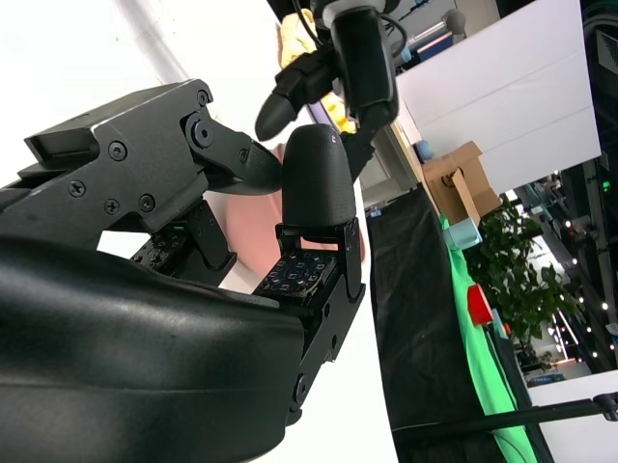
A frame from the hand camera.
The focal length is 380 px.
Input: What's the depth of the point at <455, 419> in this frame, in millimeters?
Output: It's about 730 mm away.
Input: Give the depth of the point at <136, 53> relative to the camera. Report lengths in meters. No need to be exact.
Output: Depth: 0.31 m.
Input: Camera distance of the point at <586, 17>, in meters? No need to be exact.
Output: Roughly 3.28 m from the viewpoint.
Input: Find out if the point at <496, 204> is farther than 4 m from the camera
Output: No.
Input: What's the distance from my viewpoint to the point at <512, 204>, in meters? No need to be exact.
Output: It's 3.52 m away.
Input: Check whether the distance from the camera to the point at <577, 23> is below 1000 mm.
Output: No.
